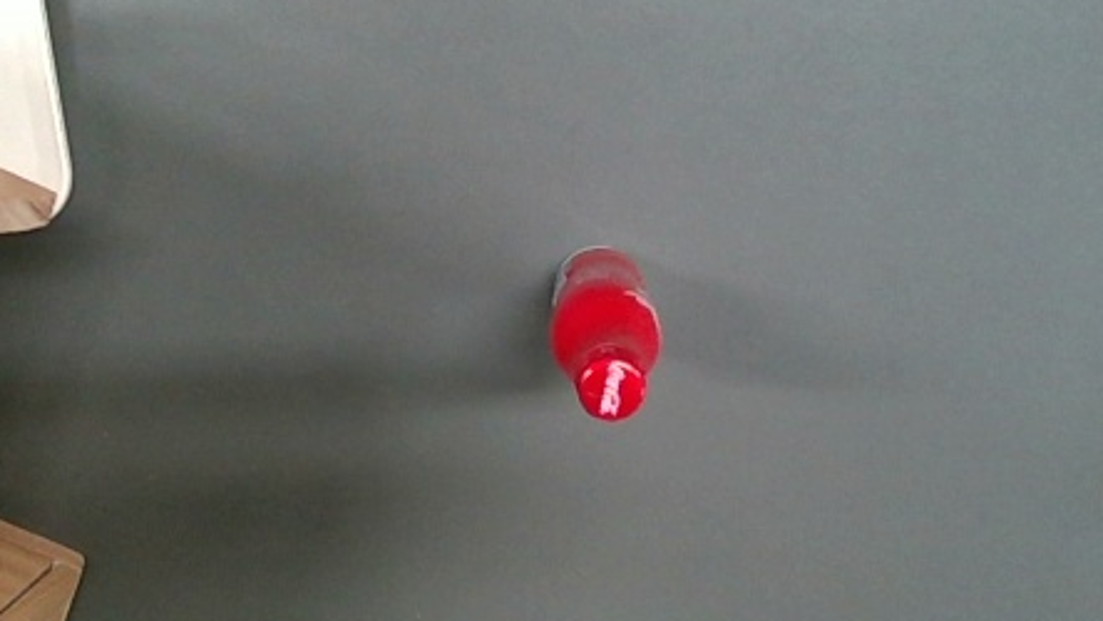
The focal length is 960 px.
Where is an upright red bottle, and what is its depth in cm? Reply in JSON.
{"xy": [607, 341], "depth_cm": 40.2}
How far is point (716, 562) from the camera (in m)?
0.608
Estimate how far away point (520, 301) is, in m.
0.569
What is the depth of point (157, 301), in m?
0.578
